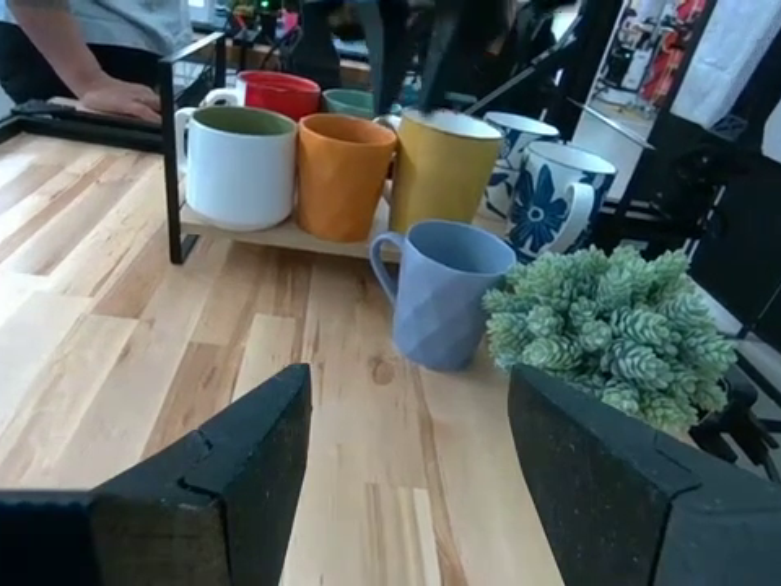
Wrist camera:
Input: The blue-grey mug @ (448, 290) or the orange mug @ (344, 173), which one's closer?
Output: The blue-grey mug
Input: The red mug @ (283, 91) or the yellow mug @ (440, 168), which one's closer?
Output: The yellow mug
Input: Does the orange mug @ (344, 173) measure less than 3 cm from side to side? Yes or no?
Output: No
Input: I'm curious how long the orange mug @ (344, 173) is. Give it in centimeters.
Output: 12.4 cm
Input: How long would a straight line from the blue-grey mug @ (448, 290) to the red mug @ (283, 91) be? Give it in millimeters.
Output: 303 mm
